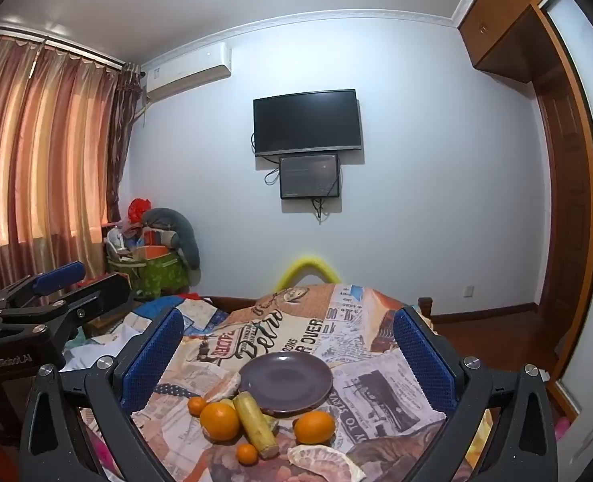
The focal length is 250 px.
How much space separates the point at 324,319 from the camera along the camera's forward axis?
74.9 cm

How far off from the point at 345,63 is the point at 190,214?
1.688m

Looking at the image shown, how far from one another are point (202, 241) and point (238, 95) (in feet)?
3.905

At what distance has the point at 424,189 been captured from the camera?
4.987 feet

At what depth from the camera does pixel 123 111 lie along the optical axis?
1656 mm

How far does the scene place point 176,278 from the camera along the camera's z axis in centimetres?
173.8

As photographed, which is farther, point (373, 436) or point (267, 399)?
point (267, 399)

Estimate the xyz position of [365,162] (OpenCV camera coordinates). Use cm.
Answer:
(46.9, -52.8, 156.9)

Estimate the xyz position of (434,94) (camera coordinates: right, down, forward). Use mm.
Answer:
(1024, -1068, 1383)

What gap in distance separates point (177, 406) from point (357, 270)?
4.923 feet

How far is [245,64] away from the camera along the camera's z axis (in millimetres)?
1601

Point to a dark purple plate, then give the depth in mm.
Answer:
(285, 380), 456 mm

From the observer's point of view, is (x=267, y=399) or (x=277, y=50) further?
(x=277, y=50)

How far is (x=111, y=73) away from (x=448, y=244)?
10.778 feet

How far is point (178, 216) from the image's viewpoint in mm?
1732

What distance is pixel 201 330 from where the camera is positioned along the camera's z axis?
102.8cm

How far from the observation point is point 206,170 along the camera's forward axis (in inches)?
70.36

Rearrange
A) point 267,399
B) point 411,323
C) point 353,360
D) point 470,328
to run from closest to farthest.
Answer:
point 411,323 → point 267,399 → point 353,360 → point 470,328
